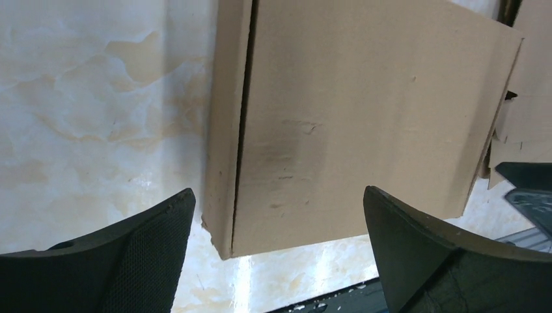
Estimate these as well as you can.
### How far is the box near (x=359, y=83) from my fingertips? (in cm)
8.9 cm

